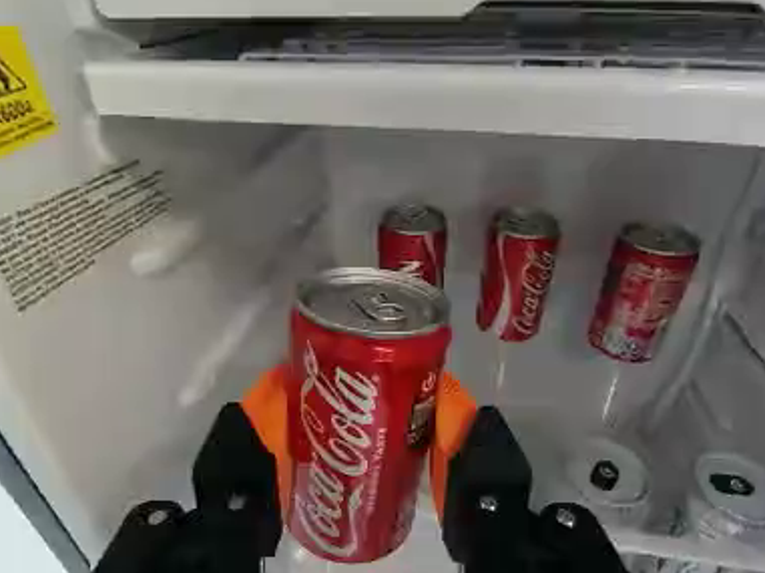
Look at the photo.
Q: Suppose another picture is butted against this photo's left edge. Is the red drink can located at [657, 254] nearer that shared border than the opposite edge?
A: no
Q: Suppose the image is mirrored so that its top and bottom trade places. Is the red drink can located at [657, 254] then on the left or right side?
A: right
